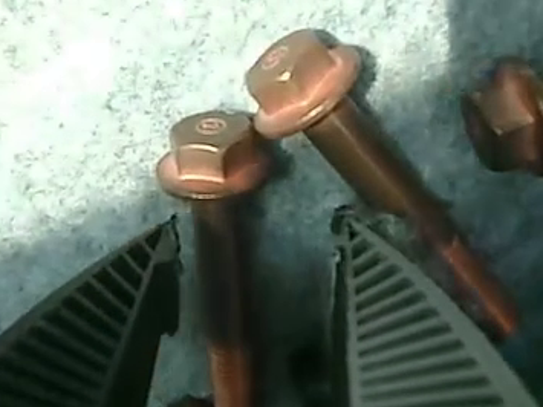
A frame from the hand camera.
Q1. What's the depth of the point at (0, 60) in this frame? Measure in cm.
A1. It's 12.0 centimeters away.

Q2. Give me the depth of the point at (217, 169). Measure in cm.
A2. 11.4 centimeters or so.

Q3. How much deeper does the point at (35, 126) sit in the image than the point at (352, 296)? Measure in cm.
A3. It's 2.2 centimeters deeper.

Q4. Please tell me the depth of the point at (297, 87) as seen from the camera. Measure in cm.
A4. The depth is 10.8 centimeters.

Q5. Tell me how far it is between the point at (45, 109) and the point at (297, 87). Measure in cm.
A5. Close to 4.9 centimeters.

